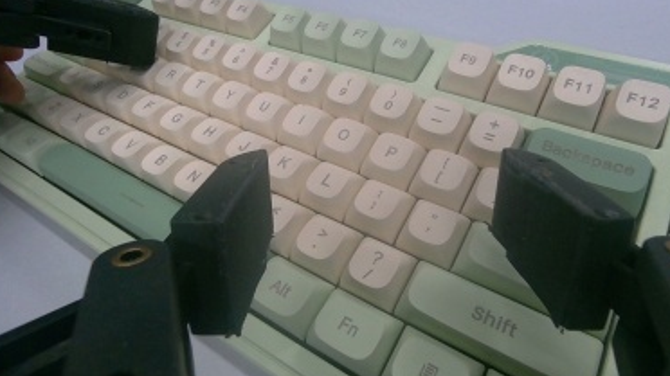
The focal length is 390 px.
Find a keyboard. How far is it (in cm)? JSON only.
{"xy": [384, 110], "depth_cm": 14.1}
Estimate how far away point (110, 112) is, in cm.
17.6
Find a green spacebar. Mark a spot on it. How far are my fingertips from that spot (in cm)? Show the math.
Where the fingertips would meet: pixel (386, 209), depth ≈ 11.2 cm
Green spacebar: pixel (141, 209), depth ≈ 14.0 cm
Forward = object depth - fingertip depth = 14.0 - 11.2 = 2.8 cm
Right of the fingertips ≈ -8.6 cm
Down from the fingertips ≈ 0.2 cm
Straight-line distance = sqrt(forward^2 + right^2 + down^2) = sqrt(2.8^2 + (-8.6)^2 + 0.2^2) = 9.0 cm
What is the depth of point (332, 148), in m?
0.139
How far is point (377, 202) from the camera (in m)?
0.124
